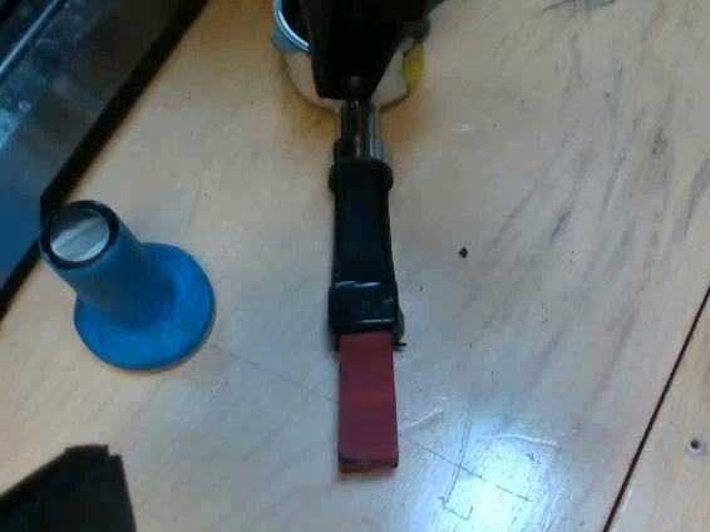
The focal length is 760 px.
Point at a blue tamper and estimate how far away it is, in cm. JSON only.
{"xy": [126, 295], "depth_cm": 25.5}
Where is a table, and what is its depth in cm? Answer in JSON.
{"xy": [602, 251], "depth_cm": 30.9}
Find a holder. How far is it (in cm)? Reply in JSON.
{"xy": [361, 239], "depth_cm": 28.4}
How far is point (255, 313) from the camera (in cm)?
30.2
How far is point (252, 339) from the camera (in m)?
0.298
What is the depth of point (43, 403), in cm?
29.0
